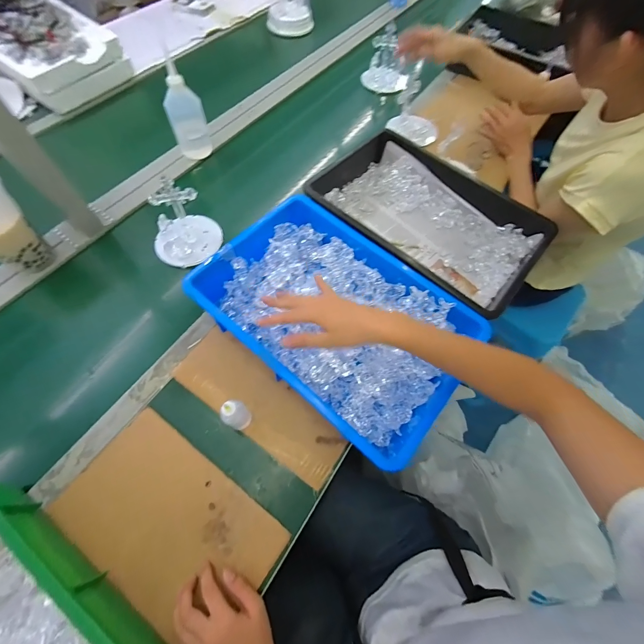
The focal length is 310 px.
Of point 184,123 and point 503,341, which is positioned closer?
point 184,123

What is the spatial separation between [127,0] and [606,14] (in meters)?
2.660

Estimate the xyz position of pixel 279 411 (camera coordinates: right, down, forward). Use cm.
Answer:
(-6.9, 14.5, 50.2)

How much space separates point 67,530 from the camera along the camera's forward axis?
0.429m

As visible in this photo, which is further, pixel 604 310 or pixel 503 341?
pixel 604 310

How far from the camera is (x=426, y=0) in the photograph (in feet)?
4.766

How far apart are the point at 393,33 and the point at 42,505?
1310 mm

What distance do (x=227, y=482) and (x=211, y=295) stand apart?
28.8 cm

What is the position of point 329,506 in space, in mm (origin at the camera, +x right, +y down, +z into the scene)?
(13, 332, 557)

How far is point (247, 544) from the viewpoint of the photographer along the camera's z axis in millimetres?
416

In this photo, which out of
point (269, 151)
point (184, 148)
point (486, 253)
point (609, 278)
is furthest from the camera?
point (609, 278)

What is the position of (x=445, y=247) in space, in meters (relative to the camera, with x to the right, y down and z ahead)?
(0.266, -0.160, 0.664)

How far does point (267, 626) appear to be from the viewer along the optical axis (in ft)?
1.216

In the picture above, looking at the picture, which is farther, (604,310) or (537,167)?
(604,310)

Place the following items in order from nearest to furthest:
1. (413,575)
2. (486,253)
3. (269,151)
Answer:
(413,575)
(486,253)
(269,151)

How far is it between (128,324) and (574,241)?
46.10 inches

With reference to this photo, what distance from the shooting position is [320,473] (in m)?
0.454

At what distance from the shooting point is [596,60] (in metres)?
0.472

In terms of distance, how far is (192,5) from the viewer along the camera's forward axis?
107.3cm

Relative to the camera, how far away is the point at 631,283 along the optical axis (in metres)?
1.123

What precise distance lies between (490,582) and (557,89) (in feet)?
3.328

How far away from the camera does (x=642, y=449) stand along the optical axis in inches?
10.26

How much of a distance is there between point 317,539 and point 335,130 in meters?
1.095
